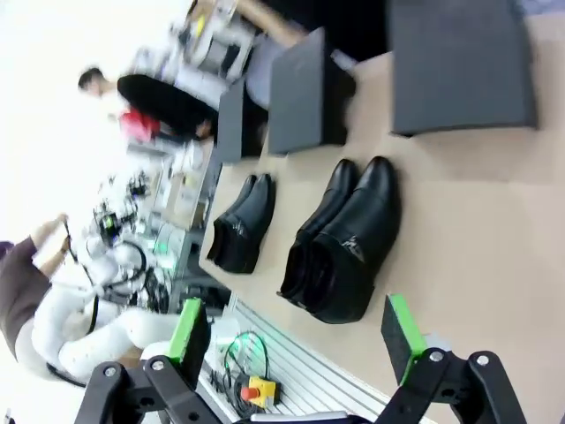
point (213, 72) z distance from camera: 4.2 metres.
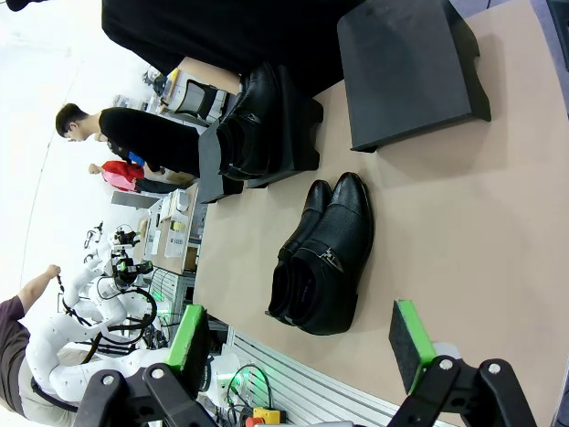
point (203, 94) z distance from camera: 4.3 metres.
